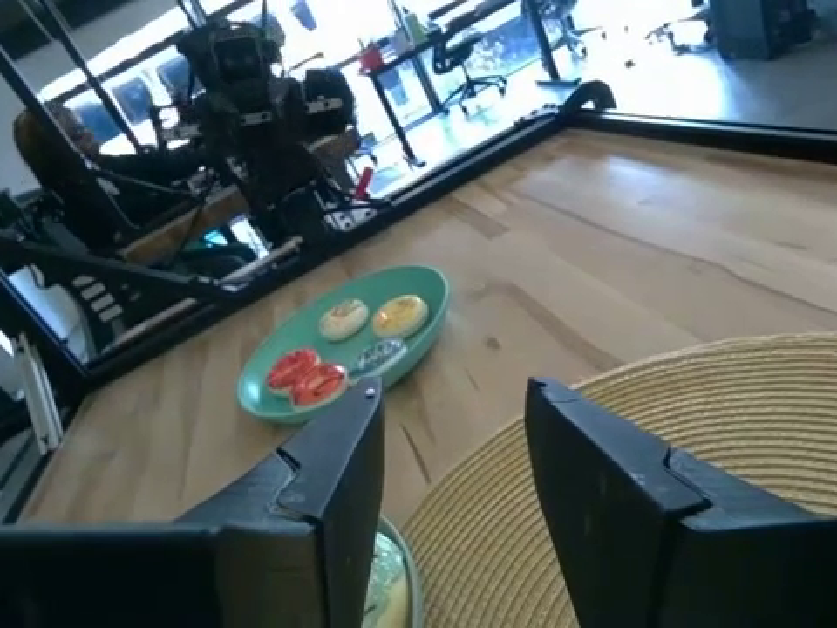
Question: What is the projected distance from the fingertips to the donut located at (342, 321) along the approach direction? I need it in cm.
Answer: 39.0 centimetres

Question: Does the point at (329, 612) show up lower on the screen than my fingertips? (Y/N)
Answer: Y

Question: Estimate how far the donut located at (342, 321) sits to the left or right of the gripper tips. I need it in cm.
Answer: 7.5 centimetres left

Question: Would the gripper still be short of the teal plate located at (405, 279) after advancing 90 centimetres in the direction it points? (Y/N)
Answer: N

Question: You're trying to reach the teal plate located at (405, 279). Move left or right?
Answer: Left

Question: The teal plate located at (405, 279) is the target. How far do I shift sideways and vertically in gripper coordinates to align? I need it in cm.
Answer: 1.8 centimetres left / 10.3 centimetres down

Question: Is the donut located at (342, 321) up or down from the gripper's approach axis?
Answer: Down

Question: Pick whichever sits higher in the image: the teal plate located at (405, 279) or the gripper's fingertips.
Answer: The teal plate located at (405, 279)

